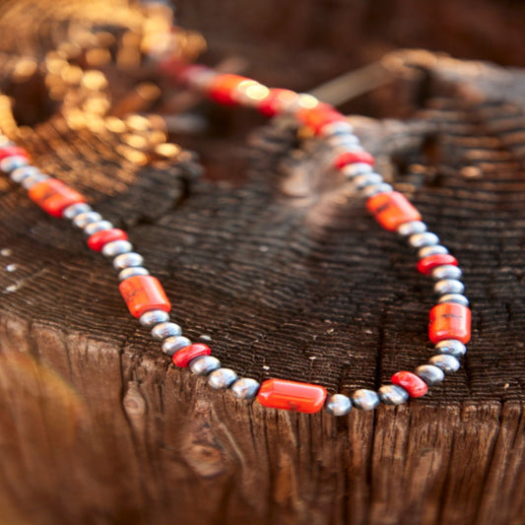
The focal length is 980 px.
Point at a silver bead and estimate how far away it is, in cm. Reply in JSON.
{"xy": [393, 395], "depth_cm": 16.3}
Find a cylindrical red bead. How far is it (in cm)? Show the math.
Location: (292, 396)
Opposite edges: (259, 392), (324, 399)
Size in pixels = sqrt((324 - 259)^2 + (399 - 392)^2) = 65 px
Actual size: about 1.1 cm
Depth = focal length * actual size / size in pixels = 980 * 1.1 / 65 = 16.6 cm
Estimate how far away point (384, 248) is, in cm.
19.4
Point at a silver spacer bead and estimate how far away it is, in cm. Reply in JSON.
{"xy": [448, 287], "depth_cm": 17.9}
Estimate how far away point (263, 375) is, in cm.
16.9
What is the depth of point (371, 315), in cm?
17.9
